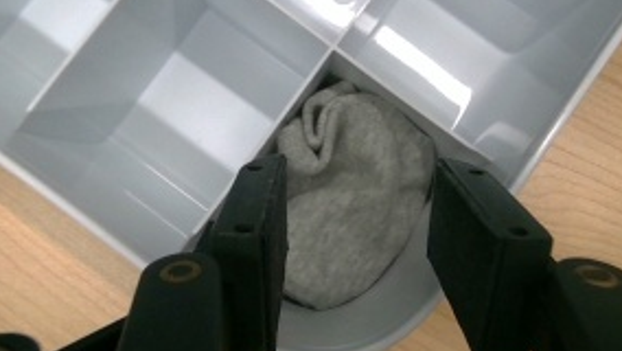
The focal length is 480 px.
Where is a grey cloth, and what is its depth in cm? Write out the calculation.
Location: (358, 152)
Opposite edges: (353, 88), (362, 292)
Apparent size = √((362 - 353)² + (292 - 88)²) = 204 px
True size ≈ 6.8 cm
Depth = focal length · true size / apparent size = 480 · 6.8 / 204 = 16.0 cm
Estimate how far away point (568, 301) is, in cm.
6.3
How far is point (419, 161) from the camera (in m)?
0.162
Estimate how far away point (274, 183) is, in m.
0.092
